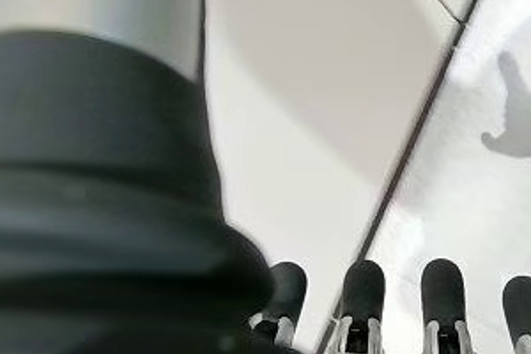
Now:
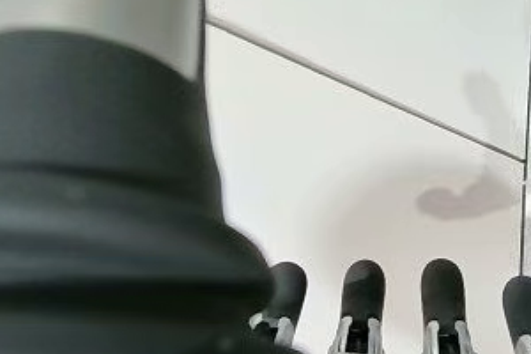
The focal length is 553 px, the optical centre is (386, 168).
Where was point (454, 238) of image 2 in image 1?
[356, 42]
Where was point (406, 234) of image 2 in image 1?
[304, 4]
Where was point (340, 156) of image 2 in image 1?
out of view
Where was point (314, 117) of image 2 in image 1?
out of view
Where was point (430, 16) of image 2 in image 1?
out of view
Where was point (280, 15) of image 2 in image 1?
out of view
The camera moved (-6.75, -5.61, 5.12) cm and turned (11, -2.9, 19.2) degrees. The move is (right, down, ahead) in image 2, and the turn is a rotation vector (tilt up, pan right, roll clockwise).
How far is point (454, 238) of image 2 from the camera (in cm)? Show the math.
Same point in image 1: (356, 42)
Lens distortion: small
Without the rotation = (356, 42) rotated by (-11, 2.9, -19.2) degrees = (363, 160)
Shift in x = 363 − 454 = -91 px
Pixels from centre = 363 − 386 = -23 px
Depth = (focal length × move right − pixels from centre × move ahead) / shift = (553 × (-6.75) − (-23) × 5.12) / (-91) = (-3732.75 − (-117.76)) / (-91) = -3614.99 / (-91) = 39.7 cm
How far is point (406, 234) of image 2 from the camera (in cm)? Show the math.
Same point in image 1: (304, 4)
Lens distortion: small
Without the rotation = (304, 4) rotated by (-11, 2.9, -19.2) degrees = (304, 143)
Shift in x = 304 − 406 = -102 px
Pixels from centre = 304 − 386 = -82 px
Depth = (focal length × move right − pixels from centre × move ahead) / shift = (553 × (-6.75) − (-82) × 5.12) / (-102) = (-3732.75 − (-419.84)) / (-102) = -3312.91 / (-102) = 32.5 cm
